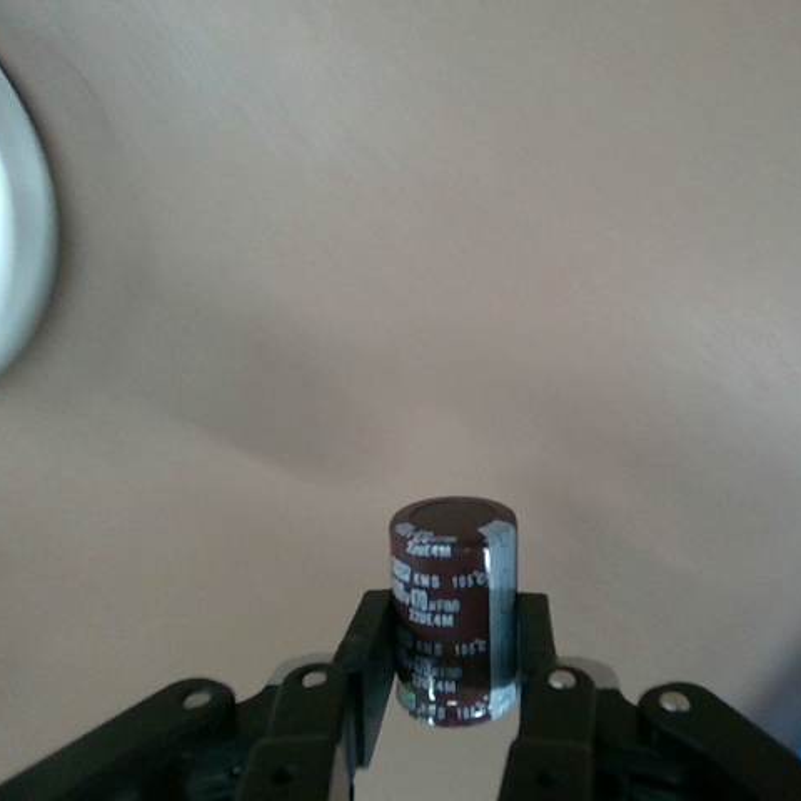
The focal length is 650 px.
> the dark-brown electrolytic capacitor, width
Tell me briefly.
Looks like 2.7 centimeters.
> Depth reading at the dark-brown electrolytic capacitor? Tell me briefly.
Estimated at 14.2 centimeters.
> What does the dark-brown electrolytic capacitor measure lengthwise? Tell me briefly.
Looks like 5.3 centimeters.
